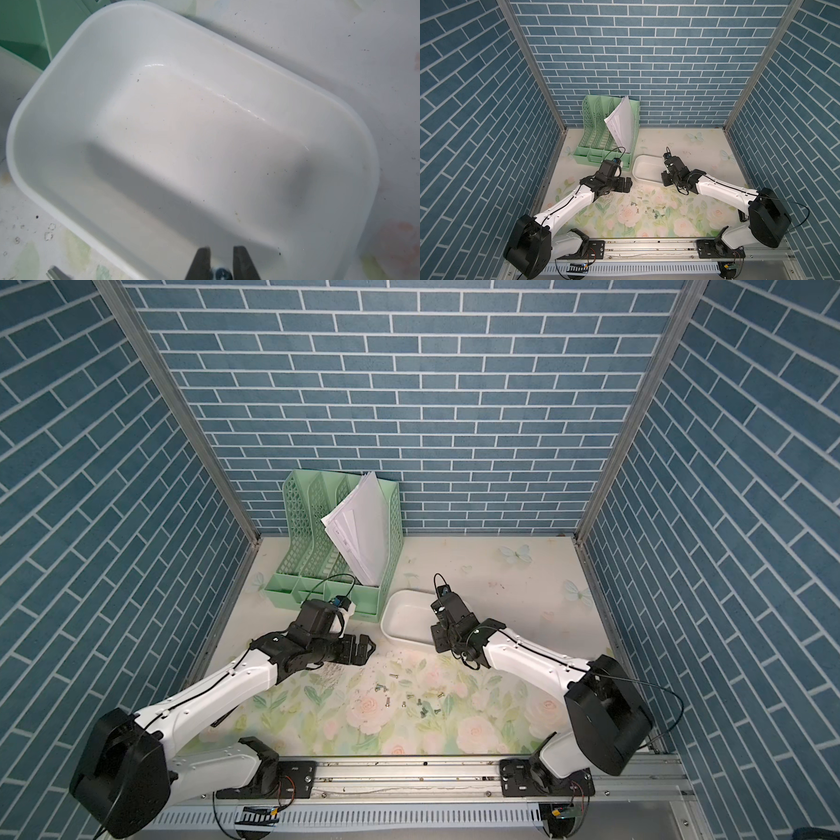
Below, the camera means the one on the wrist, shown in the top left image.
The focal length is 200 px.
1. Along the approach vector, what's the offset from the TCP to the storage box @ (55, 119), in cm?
9.5 cm
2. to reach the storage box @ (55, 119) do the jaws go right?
No
